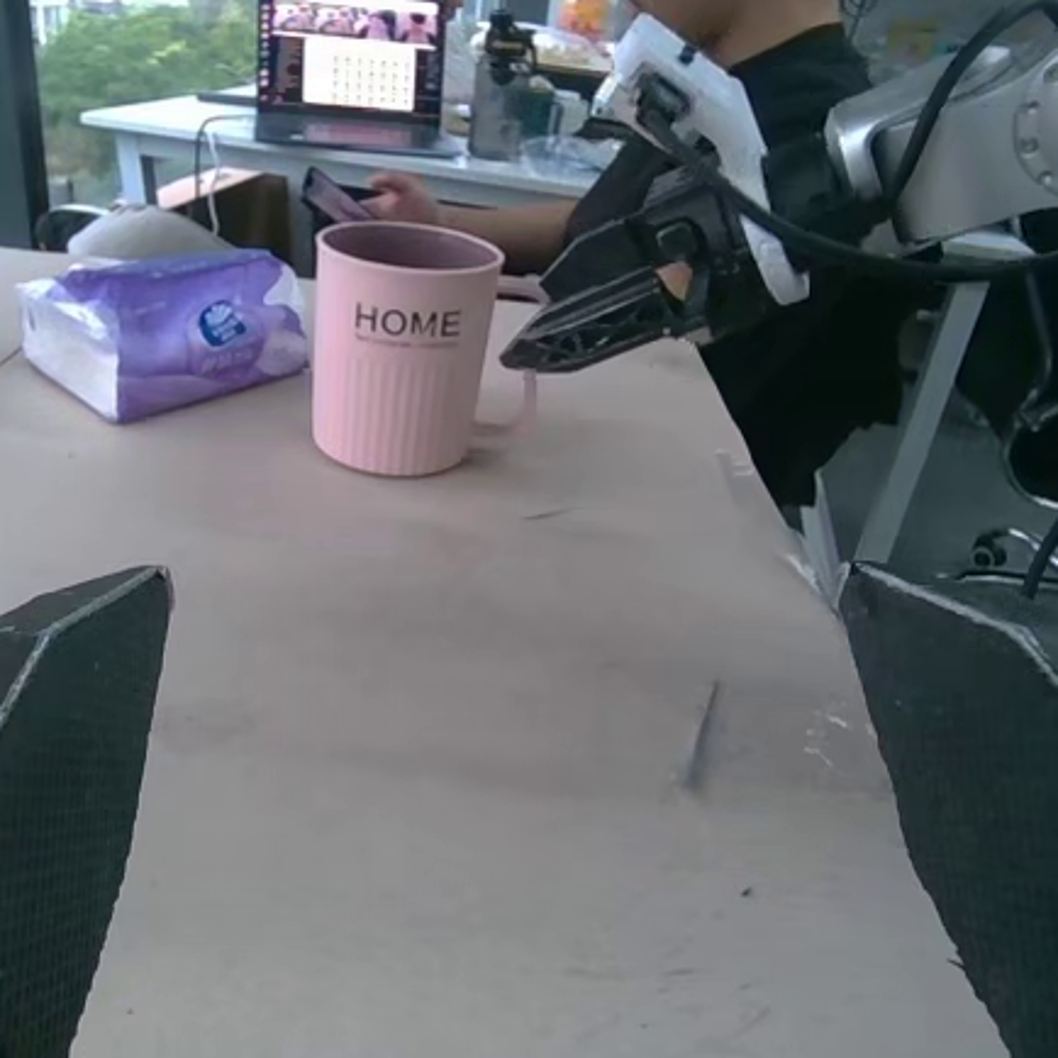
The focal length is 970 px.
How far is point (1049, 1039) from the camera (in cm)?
6.9
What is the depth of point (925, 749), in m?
0.086
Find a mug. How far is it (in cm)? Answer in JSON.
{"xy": [401, 344], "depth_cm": 37.3}
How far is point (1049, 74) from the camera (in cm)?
28.7
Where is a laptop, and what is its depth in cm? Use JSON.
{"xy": [352, 42], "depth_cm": 136.9}
